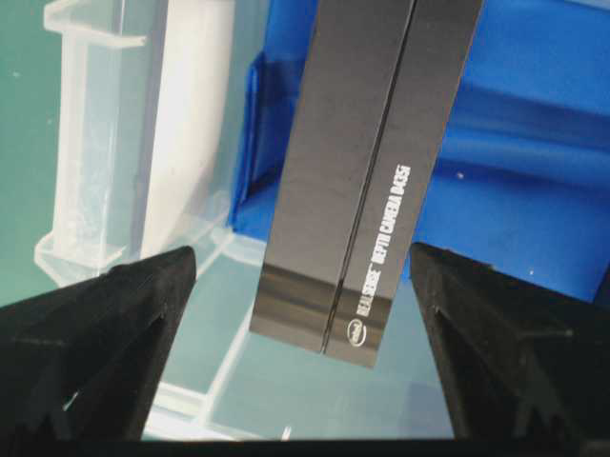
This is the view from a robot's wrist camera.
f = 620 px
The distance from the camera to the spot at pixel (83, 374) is 10.0 centimeters.
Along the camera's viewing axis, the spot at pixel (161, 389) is 23.1 centimeters out.
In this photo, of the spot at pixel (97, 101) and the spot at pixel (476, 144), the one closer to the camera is the spot at pixel (97, 101).
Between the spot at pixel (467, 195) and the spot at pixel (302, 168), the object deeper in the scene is the spot at pixel (467, 195).
